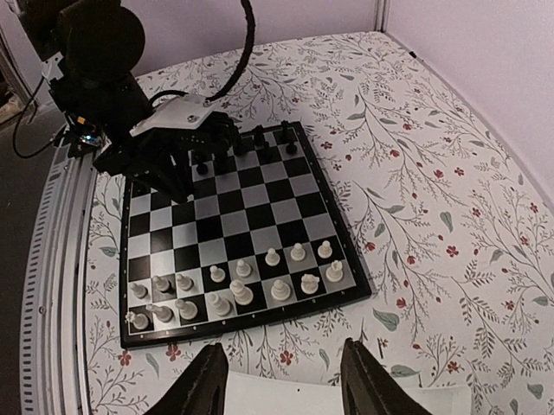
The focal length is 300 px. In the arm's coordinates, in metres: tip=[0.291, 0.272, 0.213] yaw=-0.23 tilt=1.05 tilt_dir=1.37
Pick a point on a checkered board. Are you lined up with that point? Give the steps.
Checkered board: pixel (247, 211)
Going straight down, the gripper lands at: (294, 375)
Offset right in the picture ≈ -0.051 m
Offset up in the picture ≈ 0.189 m
Picture right, in the arm's axes = (cos(yaw), sin(yaw)) = (cos(-0.23), sin(-0.23)) = (0.974, -0.228)
Picture up, in the arm's axes = (-sin(yaw), cos(yaw)) = (0.228, 0.974)
Move = offset right × picture right + offset up × picture up = -0.051 × (0.974, -0.228) + 0.189 × (0.228, 0.974) = (-0.007, 0.196) m
Goal = tip + move = (0.291, 0.272) + (-0.007, 0.196) = (0.284, 0.468) m
Distance to move = √((-0.007)² + 0.196²) = 0.196 m
Lined up (within 0.02 m)? 0.196 ≥ 0.02, so no
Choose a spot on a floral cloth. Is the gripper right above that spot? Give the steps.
Floral cloth: pixel (451, 225)
Going straight down, the gripper lands at: (294, 375)
Offset right in the picture ≈ 0.215 m
Offset up in the picture ≈ 0.162 m
Picture right, in the arm's axes = (cos(yaw), sin(yaw)) = (cos(-0.23), sin(-0.23)) = (0.974, -0.228)
Picture up, in the arm's axes = (-sin(yaw), cos(yaw)) = (0.228, 0.974)
Move = offset right × picture right + offset up × picture up = 0.215 × (0.974, -0.228) + 0.162 × (0.228, 0.974) = (0.246, 0.109) m
Goal = tip + move = (0.291, 0.272) + (0.246, 0.109) = (0.537, 0.381) m
Distance to move = √(0.246² + 0.109²) = 0.269 m
Lined up (within 0.02 m)? 0.269 ≥ 0.02, so no
